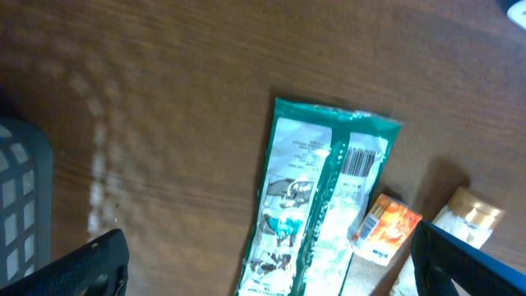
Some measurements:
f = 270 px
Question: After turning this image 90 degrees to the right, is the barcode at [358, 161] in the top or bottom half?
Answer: bottom

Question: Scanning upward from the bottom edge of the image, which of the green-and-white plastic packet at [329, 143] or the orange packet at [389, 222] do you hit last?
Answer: the green-and-white plastic packet

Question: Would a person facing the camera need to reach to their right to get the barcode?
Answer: no

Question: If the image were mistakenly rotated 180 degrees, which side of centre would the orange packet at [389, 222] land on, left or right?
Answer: left

